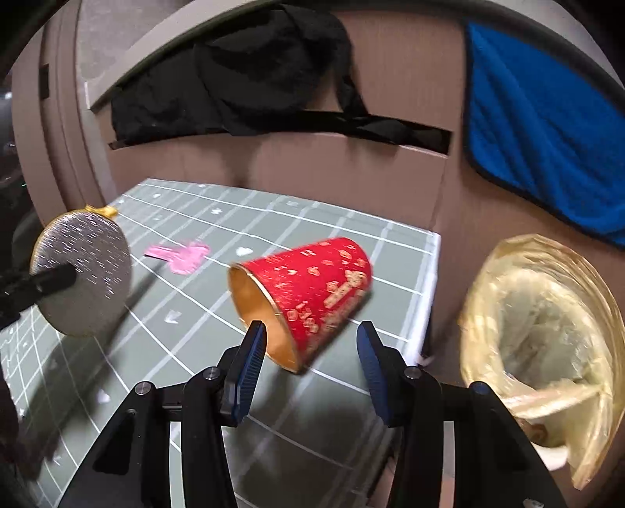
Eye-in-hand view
As for the spot at (219, 411) and the spot at (315, 421), the farther away is the spot at (315, 421).
The depth at the spot at (290, 233) is 0.257 metres.
For the spot at (152, 240) versus the spot at (477, 99), closer to the camera is the spot at (477, 99).
Comparing how far the spot at (281, 158) and the spot at (243, 426) are from the camera, the nearer is the spot at (243, 426).
The segment joining the spot at (243, 426) and the spot at (290, 233) has a length of 0.192 metres.
